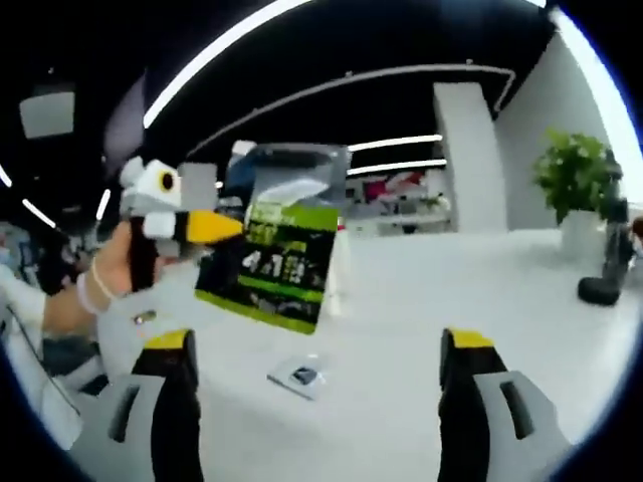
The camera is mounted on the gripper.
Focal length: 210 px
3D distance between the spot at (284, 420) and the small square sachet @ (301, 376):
6.0 cm
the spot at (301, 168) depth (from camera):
17.8 cm
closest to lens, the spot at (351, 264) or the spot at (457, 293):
The spot at (457, 293)
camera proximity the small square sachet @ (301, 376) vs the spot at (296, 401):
The spot at (296, 401)
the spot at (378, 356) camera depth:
19.9 cm
